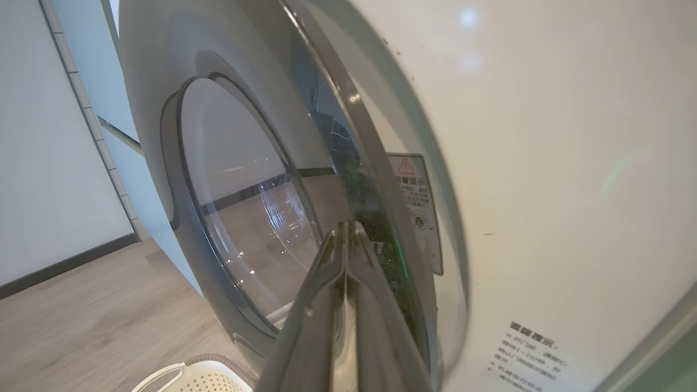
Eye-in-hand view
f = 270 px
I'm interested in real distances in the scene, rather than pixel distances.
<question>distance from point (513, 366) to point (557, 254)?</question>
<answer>Approximately 72 mm.</answer>
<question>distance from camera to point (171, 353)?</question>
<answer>I'd say 632 mm.</answer>
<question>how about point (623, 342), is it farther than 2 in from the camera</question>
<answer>Yes</answer>
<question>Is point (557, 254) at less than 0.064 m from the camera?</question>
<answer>No</answer>
